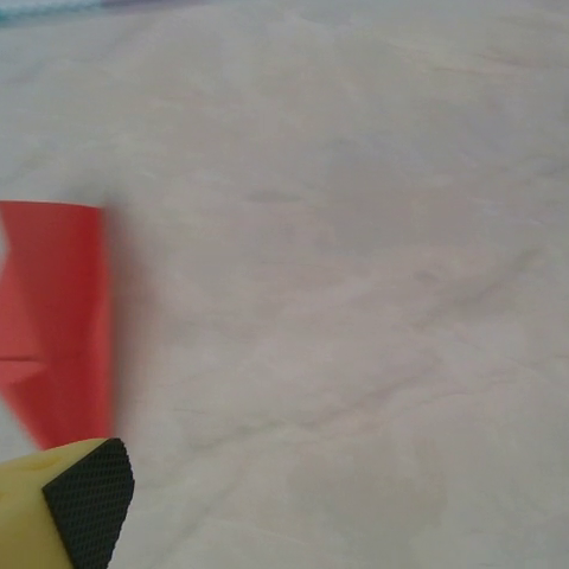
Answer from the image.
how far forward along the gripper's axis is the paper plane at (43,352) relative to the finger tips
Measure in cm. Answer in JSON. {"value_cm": 15.2}
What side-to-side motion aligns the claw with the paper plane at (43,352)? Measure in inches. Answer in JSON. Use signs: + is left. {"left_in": 7.0}
